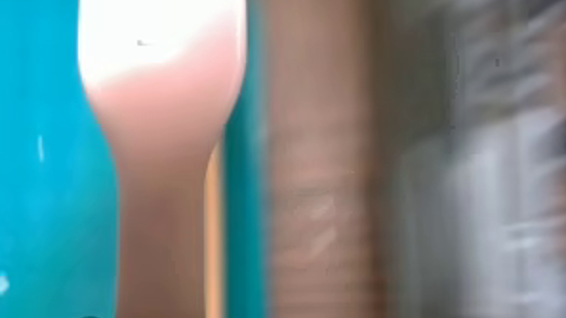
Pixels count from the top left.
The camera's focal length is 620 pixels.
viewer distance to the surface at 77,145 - 24.0 centimetres
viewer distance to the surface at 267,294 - 24.6 centimetres
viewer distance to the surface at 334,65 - 25.2 centimetres
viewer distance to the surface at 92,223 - 23.9 centimetres
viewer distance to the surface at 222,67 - 10.9 centimetres
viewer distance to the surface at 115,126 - 10.1 centimetres
